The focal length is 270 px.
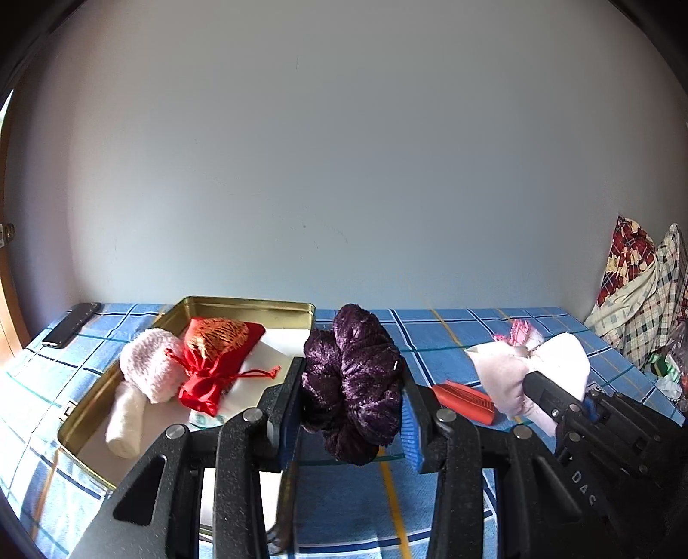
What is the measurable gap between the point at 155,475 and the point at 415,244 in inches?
16.85

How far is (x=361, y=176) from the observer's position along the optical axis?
365mm

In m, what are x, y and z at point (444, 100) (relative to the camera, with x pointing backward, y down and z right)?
(-0.321, -0.317, 0.159)

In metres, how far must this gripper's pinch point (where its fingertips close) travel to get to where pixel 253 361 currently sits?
0.121

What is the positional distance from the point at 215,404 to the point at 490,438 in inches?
6.72

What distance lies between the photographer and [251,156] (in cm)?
33.2

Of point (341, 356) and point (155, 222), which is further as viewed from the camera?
point (155, 222)

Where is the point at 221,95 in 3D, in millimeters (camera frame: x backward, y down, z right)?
(-281, -305, -190)

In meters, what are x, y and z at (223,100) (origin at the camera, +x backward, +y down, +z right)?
(-0.286, -0.296, -0.186)

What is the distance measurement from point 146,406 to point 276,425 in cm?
22.6

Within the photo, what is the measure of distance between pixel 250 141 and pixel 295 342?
0.296 m

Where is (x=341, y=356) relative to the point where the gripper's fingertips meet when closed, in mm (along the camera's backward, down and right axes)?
(24, -10, -2)

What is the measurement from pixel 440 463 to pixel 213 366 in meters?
0.191

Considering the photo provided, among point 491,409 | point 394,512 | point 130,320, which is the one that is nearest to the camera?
point 394,512

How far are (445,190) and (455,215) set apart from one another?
0.045 m

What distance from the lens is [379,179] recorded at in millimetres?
369

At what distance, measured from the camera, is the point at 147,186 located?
317 mm

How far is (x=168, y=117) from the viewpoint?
0.277 m

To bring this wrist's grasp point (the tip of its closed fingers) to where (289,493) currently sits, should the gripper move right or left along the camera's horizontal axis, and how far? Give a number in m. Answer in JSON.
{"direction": "left", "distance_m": 0.033}

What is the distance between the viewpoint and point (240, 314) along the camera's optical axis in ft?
1.143

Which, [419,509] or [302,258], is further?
[302,258]

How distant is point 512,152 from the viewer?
1.193 feet

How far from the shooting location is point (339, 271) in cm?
42.0

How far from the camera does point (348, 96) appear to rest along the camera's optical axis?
31.0 centimetres

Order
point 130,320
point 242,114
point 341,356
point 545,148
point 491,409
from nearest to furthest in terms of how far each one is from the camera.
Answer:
point 341,356 < point 491,409 < point 242,114 < point 130,320 < point 545,148

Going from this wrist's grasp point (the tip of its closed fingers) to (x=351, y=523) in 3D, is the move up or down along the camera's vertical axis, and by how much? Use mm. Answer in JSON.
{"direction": "down", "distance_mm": 124}

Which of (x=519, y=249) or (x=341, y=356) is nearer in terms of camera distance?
(x=341, y=356)
